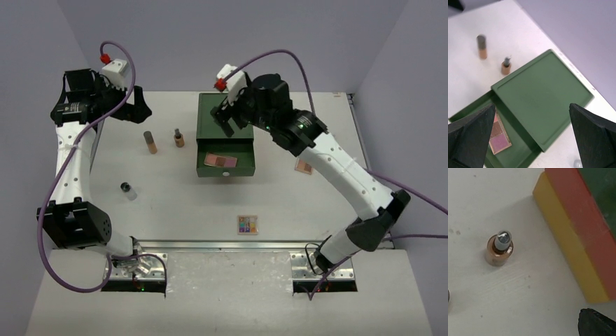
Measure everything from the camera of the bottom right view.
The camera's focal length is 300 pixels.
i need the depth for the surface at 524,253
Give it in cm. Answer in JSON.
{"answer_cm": 47.3}
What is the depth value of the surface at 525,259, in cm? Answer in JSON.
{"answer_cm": 47.2}
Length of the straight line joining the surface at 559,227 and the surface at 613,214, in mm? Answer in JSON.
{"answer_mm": 141}
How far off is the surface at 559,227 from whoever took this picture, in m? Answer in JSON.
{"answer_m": 0.456}
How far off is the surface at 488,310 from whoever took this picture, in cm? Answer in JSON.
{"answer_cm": 44.0}
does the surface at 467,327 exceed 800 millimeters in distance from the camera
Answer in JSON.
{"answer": false}
